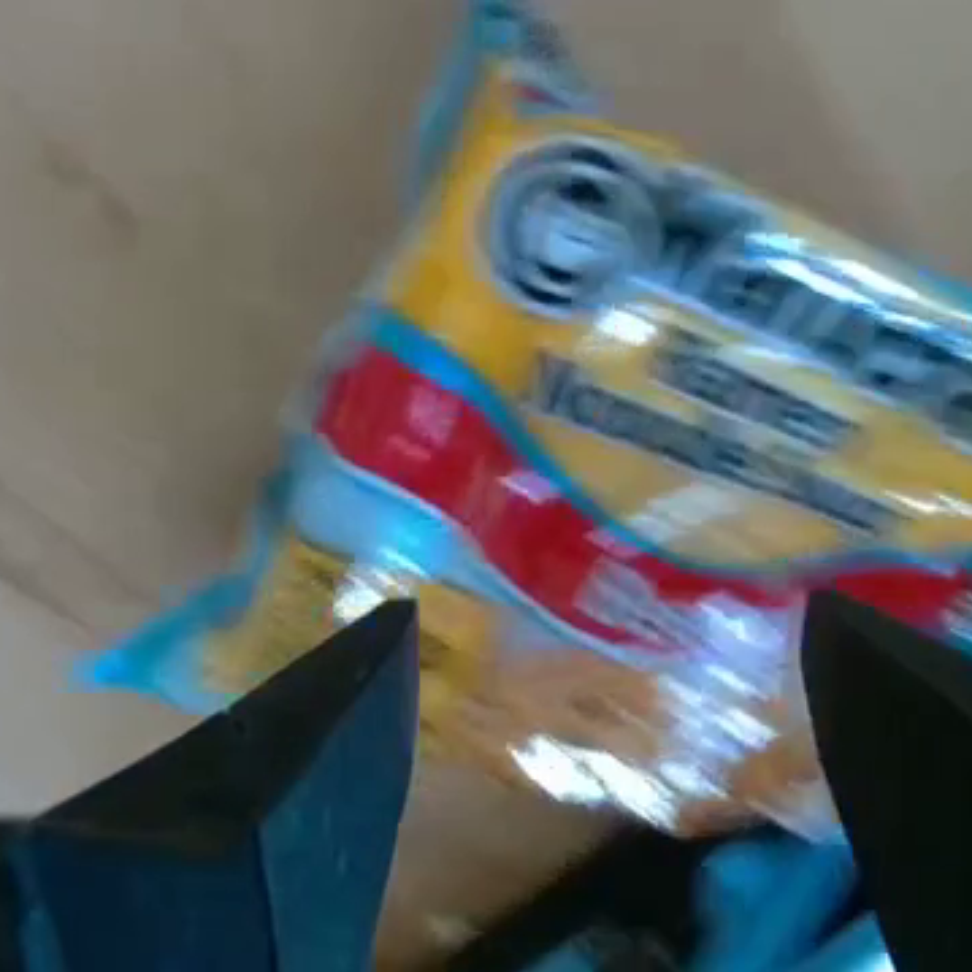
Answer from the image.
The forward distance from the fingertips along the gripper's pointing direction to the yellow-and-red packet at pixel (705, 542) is two centimetres.
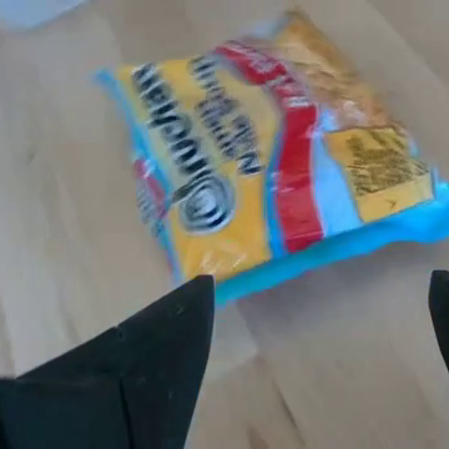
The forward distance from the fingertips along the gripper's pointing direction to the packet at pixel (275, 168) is five centimetres.
